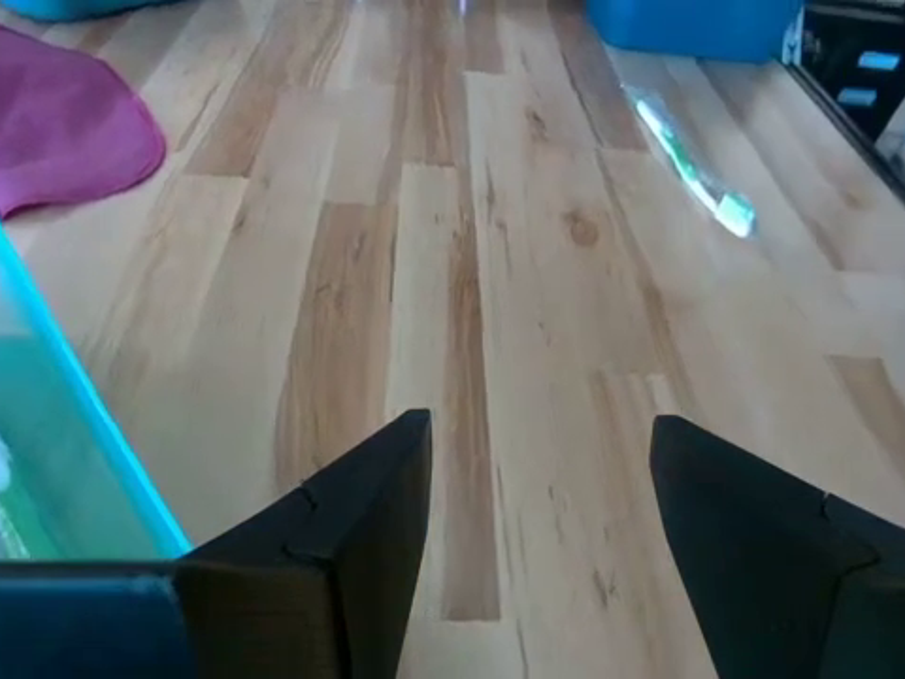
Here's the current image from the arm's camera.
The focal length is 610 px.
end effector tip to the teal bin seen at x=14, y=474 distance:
0.21 meters
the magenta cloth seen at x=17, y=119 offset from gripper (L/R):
Left: 0.28 meters
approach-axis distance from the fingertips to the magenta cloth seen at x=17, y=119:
0.28 meters
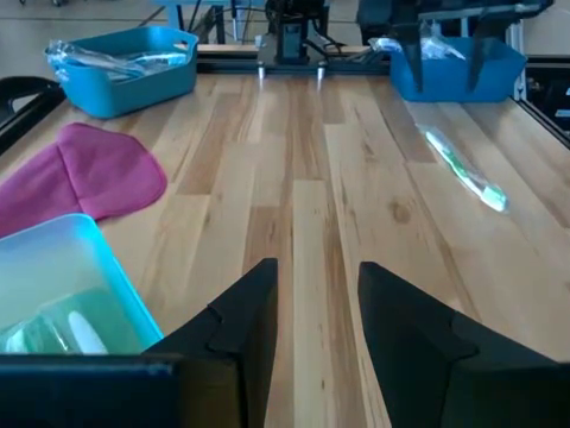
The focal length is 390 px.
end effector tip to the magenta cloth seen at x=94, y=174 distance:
0.40 meters
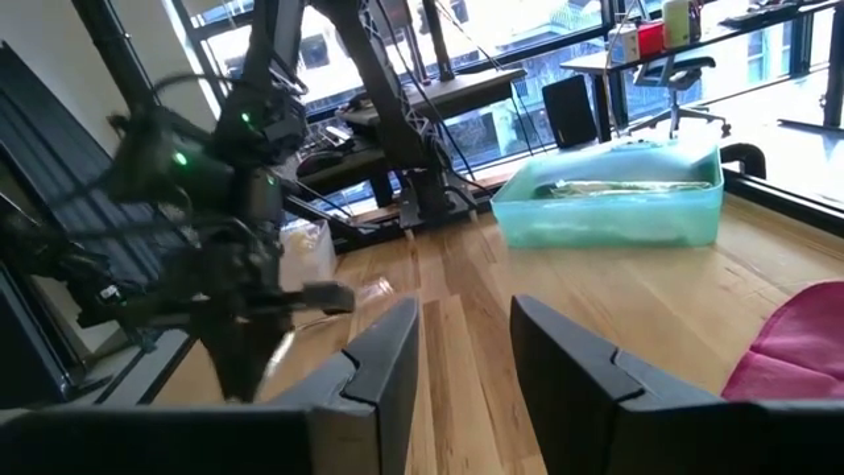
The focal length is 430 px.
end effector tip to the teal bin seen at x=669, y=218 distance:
0.42 meters
